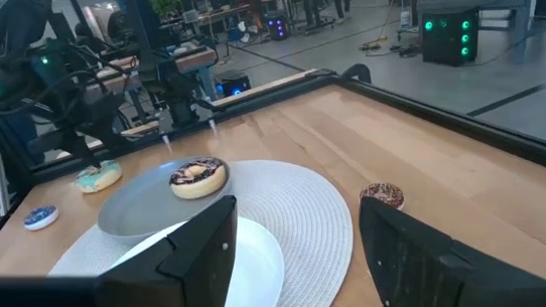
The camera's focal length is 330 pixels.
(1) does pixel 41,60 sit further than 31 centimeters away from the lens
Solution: yes
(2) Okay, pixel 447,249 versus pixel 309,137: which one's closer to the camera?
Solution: pixel 447,249
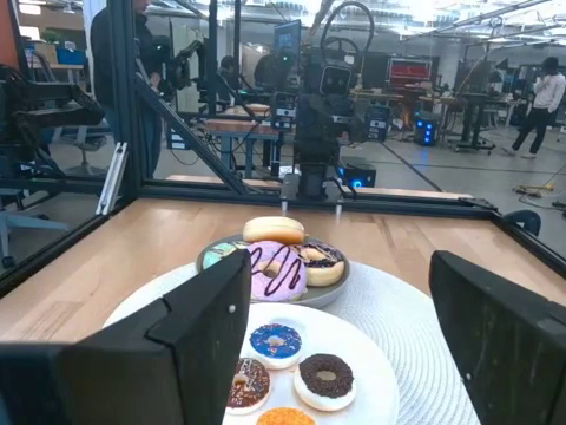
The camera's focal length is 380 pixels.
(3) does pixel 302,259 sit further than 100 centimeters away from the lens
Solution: no
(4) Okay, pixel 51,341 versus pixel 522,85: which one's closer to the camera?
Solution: pixel 51,341
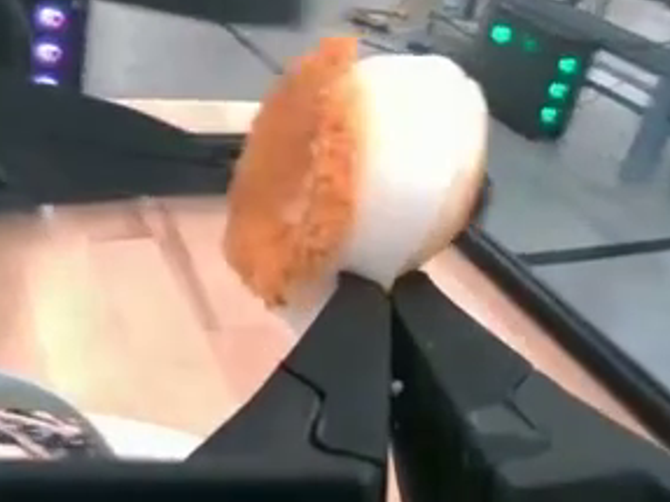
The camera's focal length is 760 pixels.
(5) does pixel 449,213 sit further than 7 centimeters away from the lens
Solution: yes
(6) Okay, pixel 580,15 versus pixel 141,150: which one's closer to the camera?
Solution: pixel 141,150
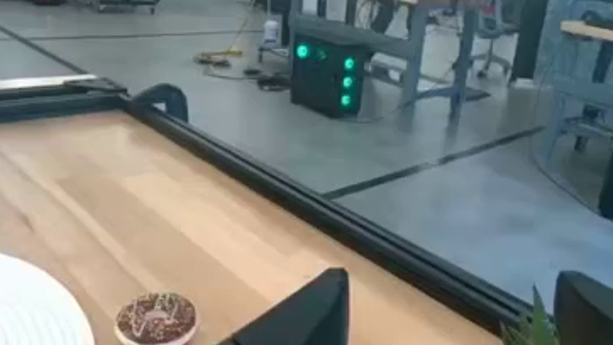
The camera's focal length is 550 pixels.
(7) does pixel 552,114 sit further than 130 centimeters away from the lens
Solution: yes
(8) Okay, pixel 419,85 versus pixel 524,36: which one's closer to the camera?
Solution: pixel 419,85
